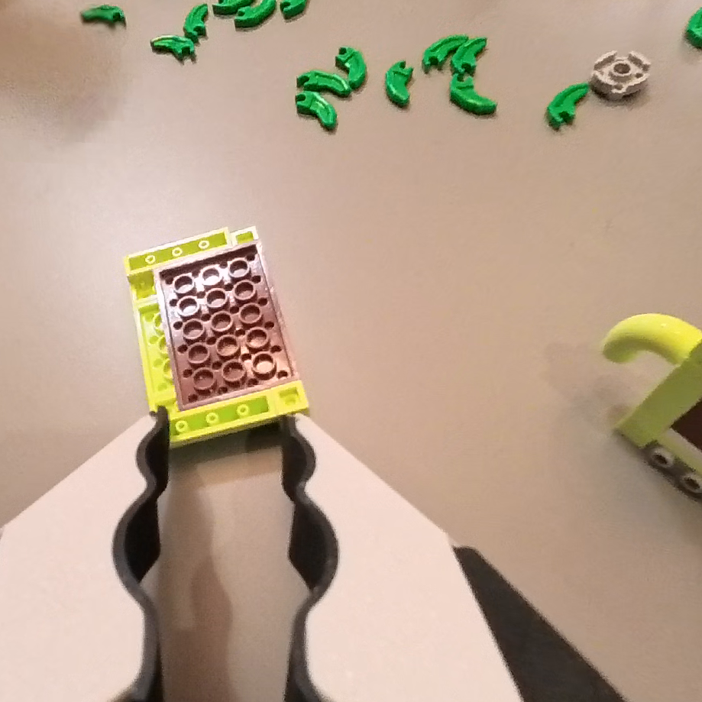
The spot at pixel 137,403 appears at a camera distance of 16.4 cm.
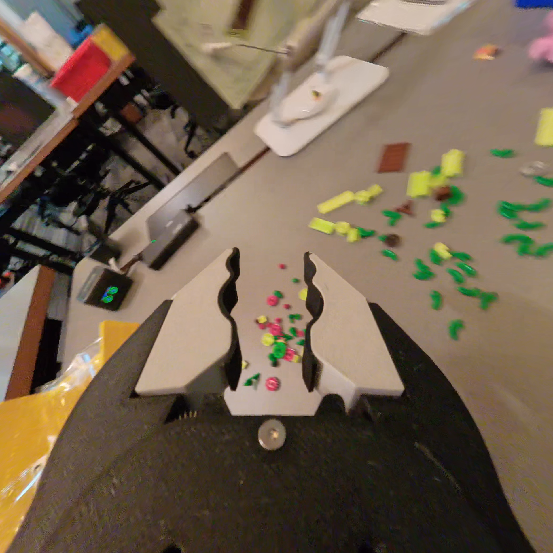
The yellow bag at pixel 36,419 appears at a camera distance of 33.6 cm.
